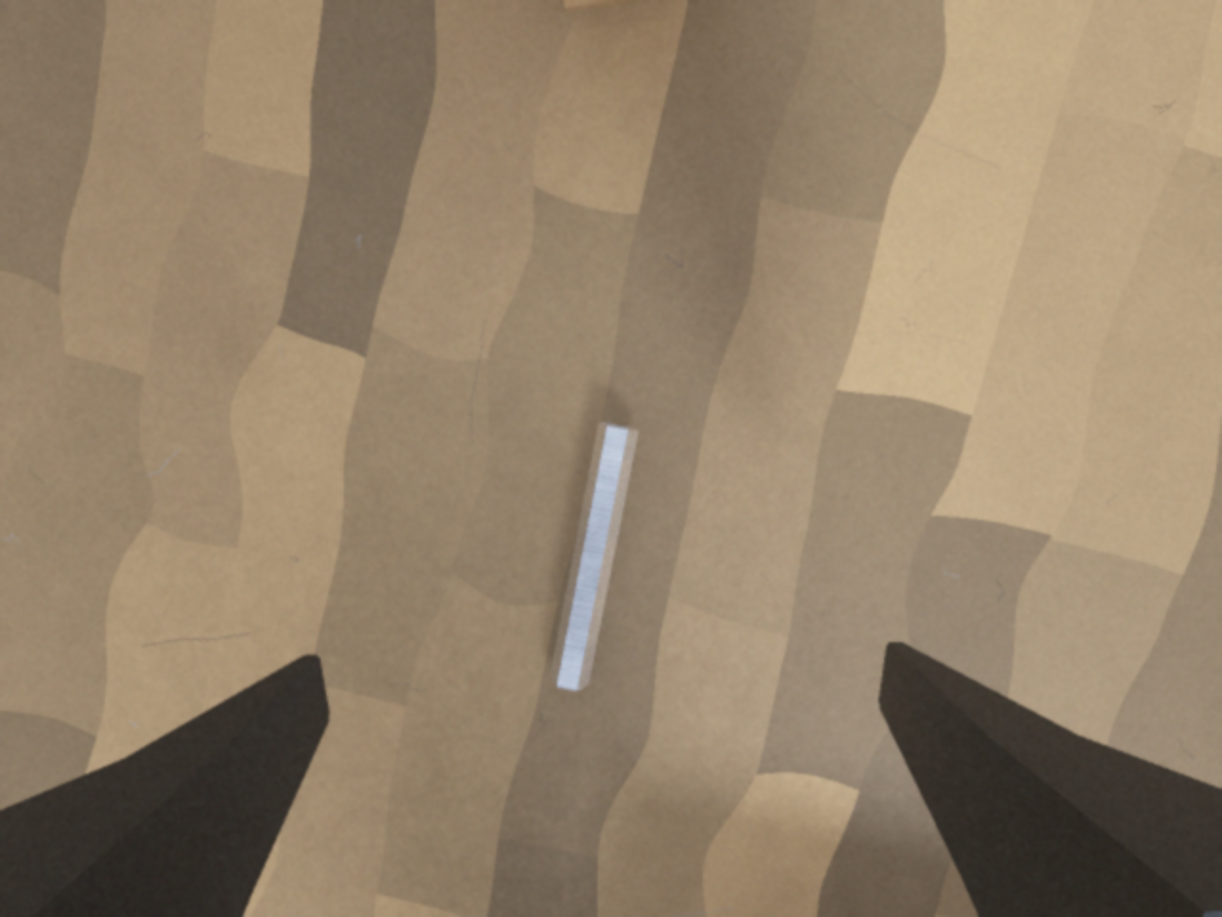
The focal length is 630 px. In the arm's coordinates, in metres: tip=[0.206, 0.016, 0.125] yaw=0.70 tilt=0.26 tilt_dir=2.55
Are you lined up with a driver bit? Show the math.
Driver bit: at (592, 554)
Where the gripper would land: (617, 606)
Offset right in the image ≈ -0.005 m
Offset up in the image ≈ 0.014 m
Image right, in the arm's axes = (cos(yaw), sin(yaw)) = (cos(0.70), sin(0.70)) = (0.765, 0.644)
Image up, in the arm's axes = (-sin(yaw), cos(yaw)) = (-0.644, 0.765)
Move = offset right · image right + offset up · image up = -0.005 · (0.765, 0.644) + 0.014 · (-0.644, 0.765) = (-0.013, 0.007) m
Target = tip + move = (0.206, 0.016) + (-0.013, 0.007) = (0.193, 0.023) m
Length of the move = √((-0.013)² + 0.007²) = 0.015 m
Lined up (within 0.02 m)? 0.015 < 0.02, so yes
